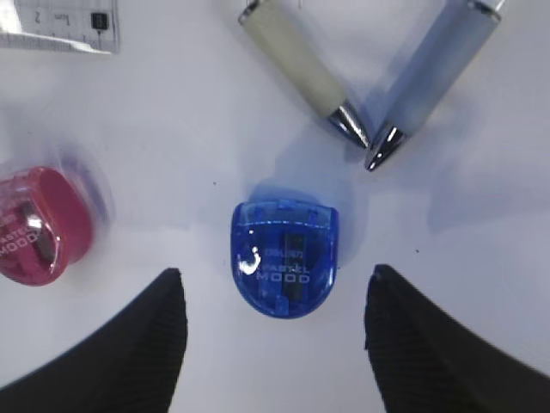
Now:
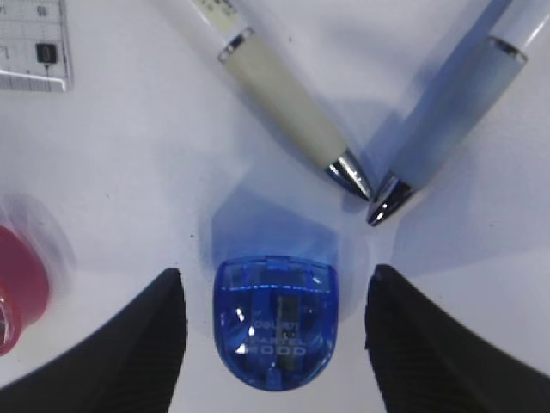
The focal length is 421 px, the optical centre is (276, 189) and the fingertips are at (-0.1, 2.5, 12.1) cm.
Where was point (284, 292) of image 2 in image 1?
[292, 230]
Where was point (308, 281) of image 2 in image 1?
[312, 218]
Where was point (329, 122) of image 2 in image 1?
[331, 75]
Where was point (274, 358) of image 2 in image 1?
[282, 285]
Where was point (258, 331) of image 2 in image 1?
[268, 259]
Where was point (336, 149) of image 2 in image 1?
[337, 98]
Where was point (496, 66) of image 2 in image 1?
[474, 24]
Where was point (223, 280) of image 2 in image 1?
[239, 217]
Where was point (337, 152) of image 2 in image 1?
[337, 101]
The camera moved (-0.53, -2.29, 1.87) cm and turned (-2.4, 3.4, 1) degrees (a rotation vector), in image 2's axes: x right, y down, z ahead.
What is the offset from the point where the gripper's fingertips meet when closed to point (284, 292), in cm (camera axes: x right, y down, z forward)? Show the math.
In image 1: (292, 230)
Lens distortion: small
Corrected for the turn = (292, 230) rotated by (2.4, -3.4, -1) degrees = (268, 212)
Disparity in y = 212 - 292 = -80 px
Pixels from centre = 212 - 189 = 23 px
Depth = (focal length · move down - pixels from centre · move ahead) / disparity = (421 · (-2.29) - 23 · 1.87) / (-80) = (-964.09 - 43.01) / (-80) = -1007.1 / (-80) = 12.6 cm
Right of the camera = (x - centre x) · depth / focal length = (284 - 276) · 12.6 / 421 = 0.2 cm
Down from the camera = (y - centre y) · depth / focal length = (292 - 189) · 12.6 / 421 = 3.1 cm
Offset = (right, down, depth) - fingertips = (0.2, 3.1, 12.6) - (-0.1, 2.5, 12.1) = (0.3, 0.6, 0.5) cm
Between the fingers? yes
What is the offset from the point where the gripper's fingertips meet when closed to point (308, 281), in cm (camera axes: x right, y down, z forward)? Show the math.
In image 1: (312, 218)
Lens distortion: small
Corrected for the turn = (312, 218) rotated by (2.4, -3.4, -1) degrees = (287, 200)
Disparity in y = 200 - 281 = -81 px
Pixels from centre = 200 - 189 = 11 px
Depth = (focal length · move down - pixels from centre · move ahead) / disparity = (421 · (-2.29) - 11 · 1.87) / (-81) = (-964.09 - 20.57) / (-81) = -984.66 / (-81) = 12.2 cm
Right of the camera = (x - centre x) · depth / focal length = (308 - 276) · 12.2 / 421 = 0.9 cm
Down from the camera = (y - centre y) · depth / focal length = (281 - 189) · 12.2 / 421 = 2.7 cm
Offset = (right, down, depth) - fingertips = (0.9, 2.7, 12.2) - (-0.1, 2.5, 12.1) = (1.0, 0.2, 0.1) cm
Between the fingers? yes
